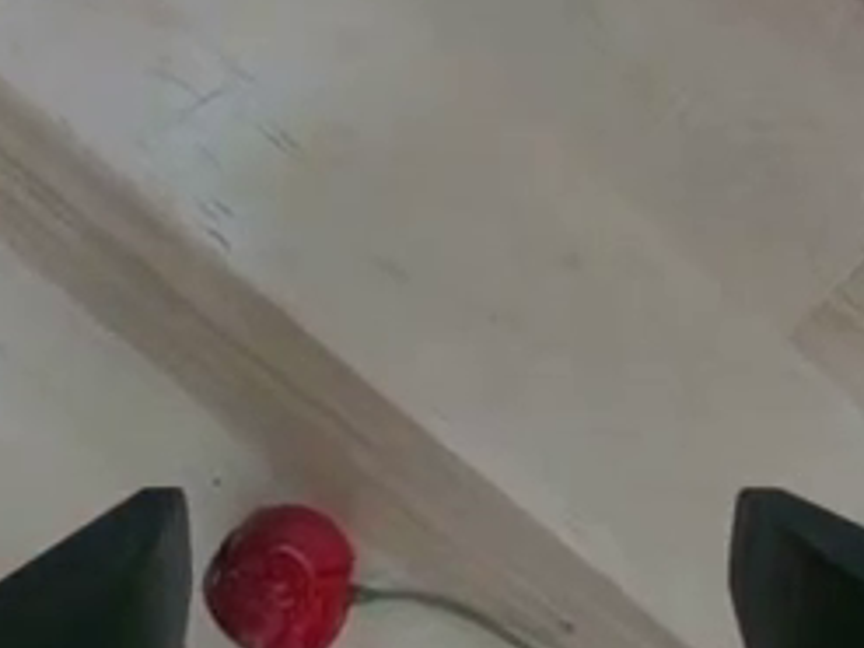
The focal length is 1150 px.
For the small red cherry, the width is 2.0 cm.
